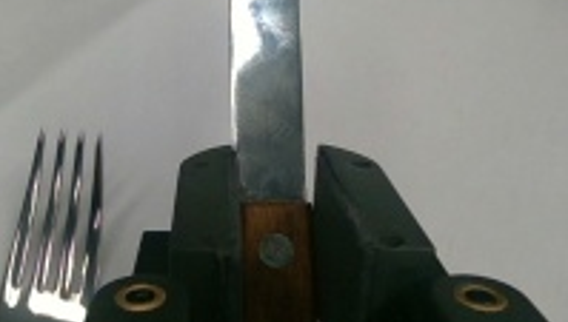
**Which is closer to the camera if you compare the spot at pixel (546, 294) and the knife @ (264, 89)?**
the knife @ (264, 89)

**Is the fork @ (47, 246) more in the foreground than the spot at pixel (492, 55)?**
yes

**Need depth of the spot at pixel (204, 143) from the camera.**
19.4 cm

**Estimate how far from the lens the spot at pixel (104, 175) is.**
18.0 cm

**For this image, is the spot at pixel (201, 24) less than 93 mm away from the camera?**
no

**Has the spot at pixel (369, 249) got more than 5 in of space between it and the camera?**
no

